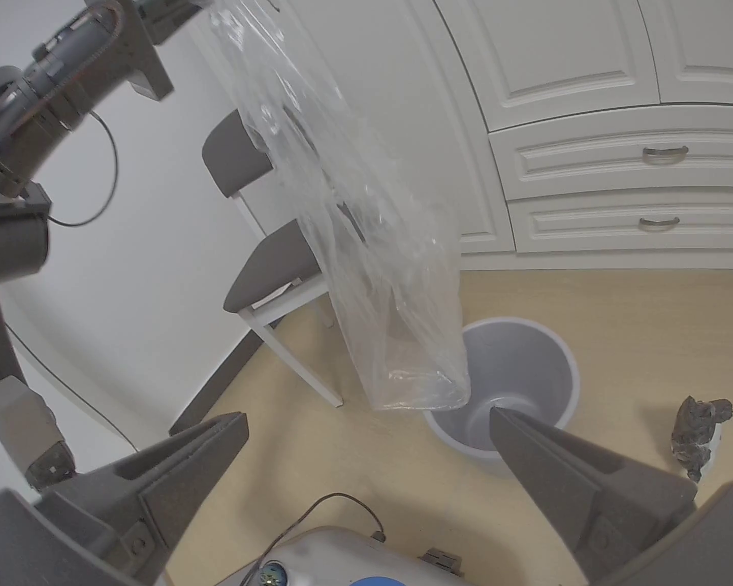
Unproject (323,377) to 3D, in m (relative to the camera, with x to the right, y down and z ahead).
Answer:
(-0.142, 0.280, 0.848)

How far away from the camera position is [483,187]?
639 mm

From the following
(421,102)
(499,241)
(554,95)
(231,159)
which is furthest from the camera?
(499,241)

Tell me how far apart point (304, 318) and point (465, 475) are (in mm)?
910

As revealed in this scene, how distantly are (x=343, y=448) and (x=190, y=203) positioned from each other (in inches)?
41.44

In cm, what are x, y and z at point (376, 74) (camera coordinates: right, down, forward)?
(2.6, -54.8, 54.1)

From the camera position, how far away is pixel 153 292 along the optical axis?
32.74 inches

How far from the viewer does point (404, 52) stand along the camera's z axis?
1.539 ft

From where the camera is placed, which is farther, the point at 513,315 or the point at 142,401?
the point at 142,401

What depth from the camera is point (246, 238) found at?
112.1 centimetres

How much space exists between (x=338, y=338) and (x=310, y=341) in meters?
0.133

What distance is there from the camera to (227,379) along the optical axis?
1.054 meters

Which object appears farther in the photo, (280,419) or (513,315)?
(280,419)

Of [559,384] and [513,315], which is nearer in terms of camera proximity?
[559,384]

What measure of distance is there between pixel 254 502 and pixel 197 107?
1.493m

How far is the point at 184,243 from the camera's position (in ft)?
2.998

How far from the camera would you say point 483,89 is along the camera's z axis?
45.9 centimetres

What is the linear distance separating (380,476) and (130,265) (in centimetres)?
105.9

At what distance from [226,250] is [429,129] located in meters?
0.928

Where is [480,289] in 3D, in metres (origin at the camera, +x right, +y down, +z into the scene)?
(0.366, -0.011, 0.809)

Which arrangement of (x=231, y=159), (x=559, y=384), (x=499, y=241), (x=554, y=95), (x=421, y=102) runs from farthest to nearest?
(x=499, y=241) → (x=231, y=159) → (x=421, y=102) → (x=554, y=95) → (x=559, y=384)

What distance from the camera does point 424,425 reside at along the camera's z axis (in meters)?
0.575

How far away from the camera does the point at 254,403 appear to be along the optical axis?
90.2 centimetres
